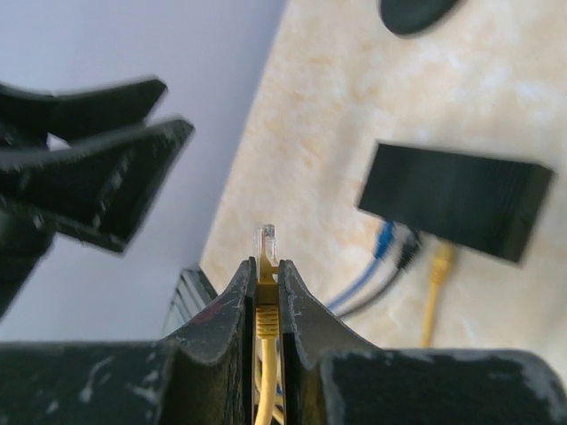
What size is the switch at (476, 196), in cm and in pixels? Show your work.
Real size ≈ 13.6 cm
Opposite edges: (372, 162), (537, 217)
Size in pixels = sqrt((537 - 372)^2 + (217 - 162)^2) = 174 px
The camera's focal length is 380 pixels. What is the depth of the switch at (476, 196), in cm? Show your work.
Depth = focal length * real size / size in pixels = 380 * 13.6 / 174 = 29.7 cm
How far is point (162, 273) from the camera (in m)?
0.742
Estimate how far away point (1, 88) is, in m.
0.254
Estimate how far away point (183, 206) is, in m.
0.717
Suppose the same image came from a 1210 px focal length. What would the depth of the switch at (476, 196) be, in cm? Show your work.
Depth = focal length * real size / size in pixels = 1210 * 13.6 / 174 = 94.6 cm
